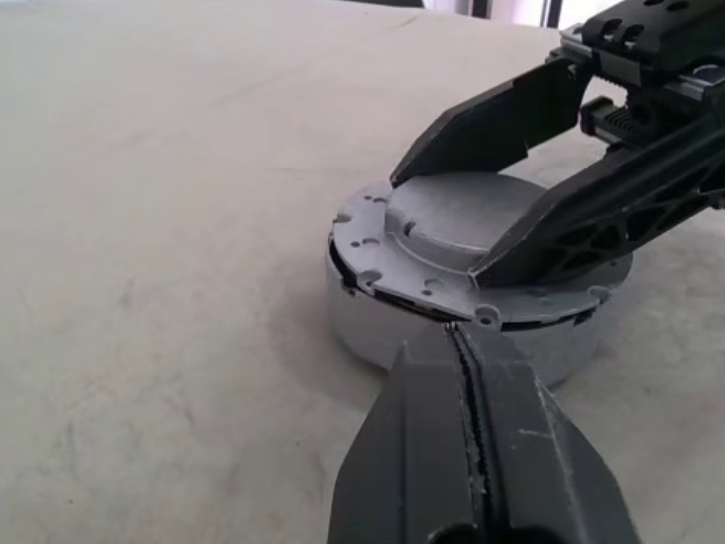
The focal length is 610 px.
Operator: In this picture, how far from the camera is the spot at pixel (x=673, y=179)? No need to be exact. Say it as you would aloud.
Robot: Six inches.
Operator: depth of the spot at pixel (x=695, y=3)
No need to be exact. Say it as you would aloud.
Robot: Six inches.
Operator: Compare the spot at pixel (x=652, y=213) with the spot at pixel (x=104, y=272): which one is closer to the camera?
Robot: The spot at pixel (x=652, y=213).
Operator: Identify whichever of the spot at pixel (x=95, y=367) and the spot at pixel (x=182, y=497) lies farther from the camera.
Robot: The spot at pixel (x=95, y=367).
